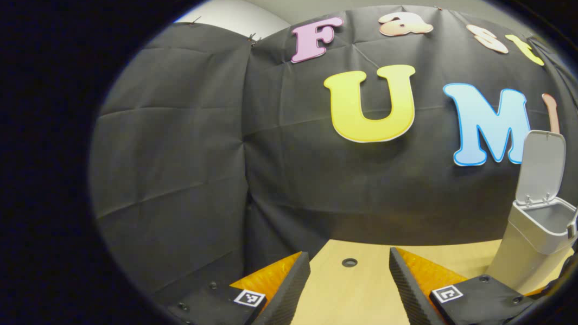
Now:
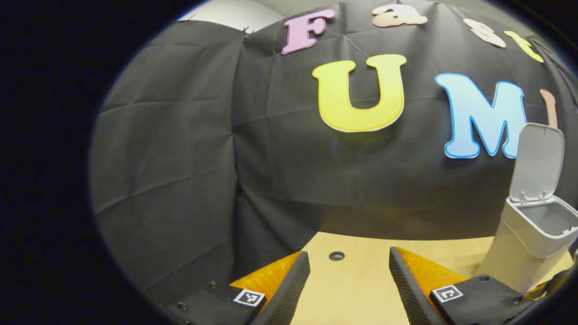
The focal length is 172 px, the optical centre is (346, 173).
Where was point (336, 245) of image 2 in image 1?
[348, 252]
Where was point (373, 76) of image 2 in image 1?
[384, 87]
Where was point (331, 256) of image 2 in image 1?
[344, 262]
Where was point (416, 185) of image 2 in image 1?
[427, 192]
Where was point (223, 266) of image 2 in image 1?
[232, 273]
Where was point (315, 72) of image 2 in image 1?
[326, 83]
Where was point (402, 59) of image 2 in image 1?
[412, 70]
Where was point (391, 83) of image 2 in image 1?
[401, 94]
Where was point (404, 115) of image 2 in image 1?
[414, 125]
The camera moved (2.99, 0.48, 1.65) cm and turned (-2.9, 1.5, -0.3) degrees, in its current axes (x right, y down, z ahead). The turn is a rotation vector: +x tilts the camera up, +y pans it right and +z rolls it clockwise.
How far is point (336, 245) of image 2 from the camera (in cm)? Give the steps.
Same point in image 1: (348, 252)
Lens distortion: too large to triangulate
Depth by eye ≈ 61.5 cm
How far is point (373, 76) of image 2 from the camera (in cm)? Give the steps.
Same point in image 1: (384, 87)
Lens distortion: too large to triangulate
Depth by eye ≈ 55.7 cm
